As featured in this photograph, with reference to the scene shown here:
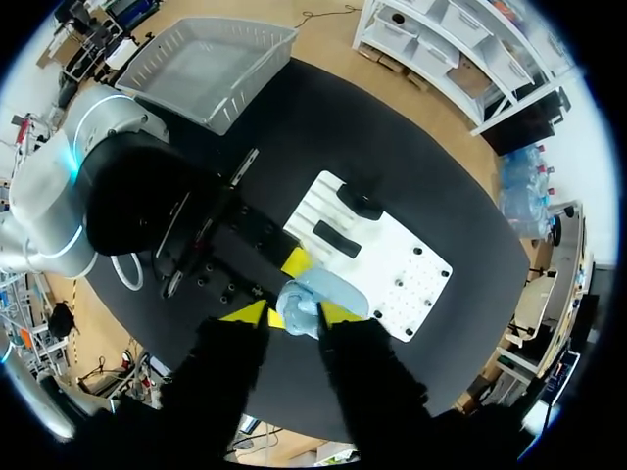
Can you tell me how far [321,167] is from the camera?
1.002ft

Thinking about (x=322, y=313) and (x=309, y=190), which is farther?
(x=309, y=190)

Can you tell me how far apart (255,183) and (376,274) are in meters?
0.23

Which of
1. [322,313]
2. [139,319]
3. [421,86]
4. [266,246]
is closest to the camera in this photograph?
[322,313]

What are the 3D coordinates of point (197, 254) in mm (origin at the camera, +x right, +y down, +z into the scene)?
(-70, 17, 128)

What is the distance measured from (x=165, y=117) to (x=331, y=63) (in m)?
1.31

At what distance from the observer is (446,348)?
0.30 m

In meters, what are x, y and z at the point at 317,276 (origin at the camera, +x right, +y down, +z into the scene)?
(0.009, 0.026, 0.110)

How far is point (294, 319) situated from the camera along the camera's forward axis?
0.12 metres

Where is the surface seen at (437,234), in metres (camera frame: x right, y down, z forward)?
(0.239, 0.011, 0.307)

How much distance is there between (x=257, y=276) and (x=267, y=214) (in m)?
0.09

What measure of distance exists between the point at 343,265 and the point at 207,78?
0.44m

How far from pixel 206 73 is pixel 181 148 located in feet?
0.59

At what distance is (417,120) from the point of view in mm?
1086

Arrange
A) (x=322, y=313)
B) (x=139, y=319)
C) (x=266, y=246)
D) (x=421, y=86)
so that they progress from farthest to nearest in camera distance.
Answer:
(x=421, y=86) > (x=139, y=319) > (x=266, y=246) > (x=322, y=313)

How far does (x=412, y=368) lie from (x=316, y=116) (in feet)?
1.68

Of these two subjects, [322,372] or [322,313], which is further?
[322,372]

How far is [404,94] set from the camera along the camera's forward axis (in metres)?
1.09

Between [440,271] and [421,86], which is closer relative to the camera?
[440,271]

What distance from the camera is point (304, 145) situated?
306 millimetres

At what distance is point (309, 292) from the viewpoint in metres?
0.12

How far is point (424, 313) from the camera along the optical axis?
0.980 ft

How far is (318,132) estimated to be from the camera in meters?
0.31
